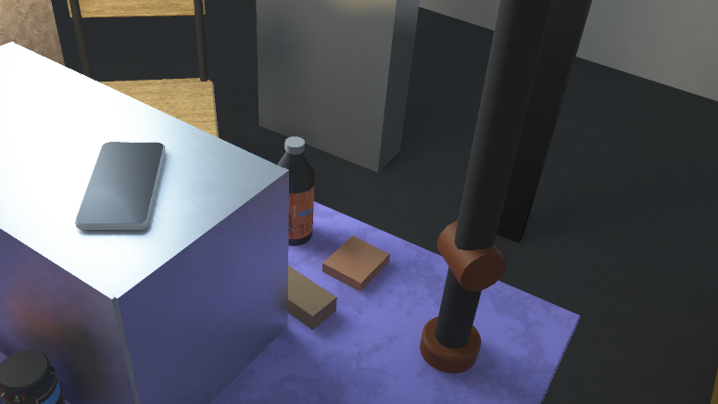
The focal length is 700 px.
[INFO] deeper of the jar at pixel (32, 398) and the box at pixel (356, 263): The box.
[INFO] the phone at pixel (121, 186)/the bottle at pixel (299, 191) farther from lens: The bottle.
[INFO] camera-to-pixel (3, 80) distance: 963 millimetres.
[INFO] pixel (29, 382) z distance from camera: 770 millimetres.
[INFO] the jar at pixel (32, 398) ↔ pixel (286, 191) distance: 372 millimetres.
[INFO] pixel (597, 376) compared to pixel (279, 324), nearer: Pixel (279, 324).
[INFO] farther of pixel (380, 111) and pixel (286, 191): Pixel (380, 111).
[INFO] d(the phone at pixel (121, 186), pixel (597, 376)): 1753 millimetres.
